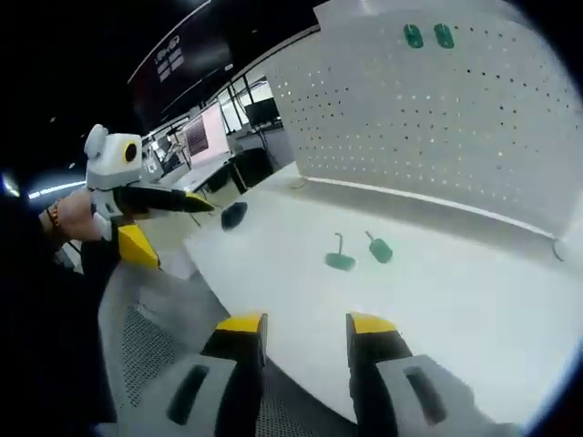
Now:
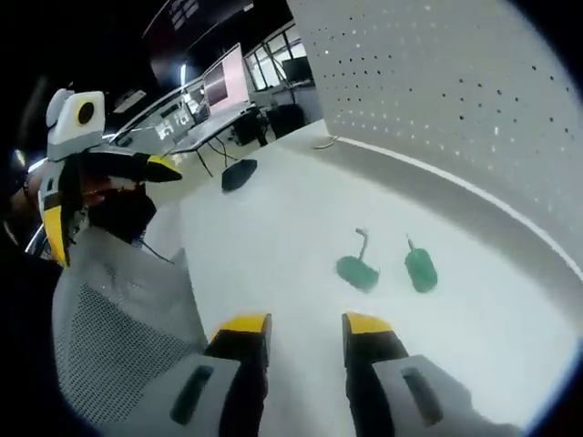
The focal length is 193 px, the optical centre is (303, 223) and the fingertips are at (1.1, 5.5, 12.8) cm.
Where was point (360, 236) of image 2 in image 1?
[338, 236]
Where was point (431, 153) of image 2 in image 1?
[389, 180]
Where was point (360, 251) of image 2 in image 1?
[339, 247]
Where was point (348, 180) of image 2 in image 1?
[322, 208]
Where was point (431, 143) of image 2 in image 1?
[385, 172]
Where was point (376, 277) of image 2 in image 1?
[354, 262]
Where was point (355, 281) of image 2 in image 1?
[339, 266]
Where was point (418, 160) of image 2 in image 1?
[379, 187]
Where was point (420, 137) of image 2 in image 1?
[380, 170]
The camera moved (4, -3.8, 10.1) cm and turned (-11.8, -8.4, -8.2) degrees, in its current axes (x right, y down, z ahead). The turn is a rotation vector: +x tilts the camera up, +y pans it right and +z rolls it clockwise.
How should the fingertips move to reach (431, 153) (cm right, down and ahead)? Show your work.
Match in image 1: (389, 180)
Lens distortion: too large to triangulate
Depth by eye ≈ 23.0 cm
Right of the camera ≈ 19.2 cm
Down from the camera ≈ -10.5 cm
From the fingertips = (right, down, depth) − fingertips = (19.2, -10.5, 23.0) − (1.1, 5.5, 12.8) = (18.1, -16.0, 10.2) cm
Between the fingers? no
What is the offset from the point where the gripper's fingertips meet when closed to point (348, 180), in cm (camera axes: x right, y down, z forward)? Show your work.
Match in image 1: (322, 208)
Lens distortion: too large to triangulate
Depth by eye ≈ 28.6 cm
Right of the camera ≈ 6.9 cm
Down from the camera ≈ -6.5 cm
From the fingertips = (right, down, depth) − fingertips = (6.9, -6.5, 28.6) − (1.1, 5.5, 12.8) = (5.8, -12.0, 15.8) cm
Between the fingers? no
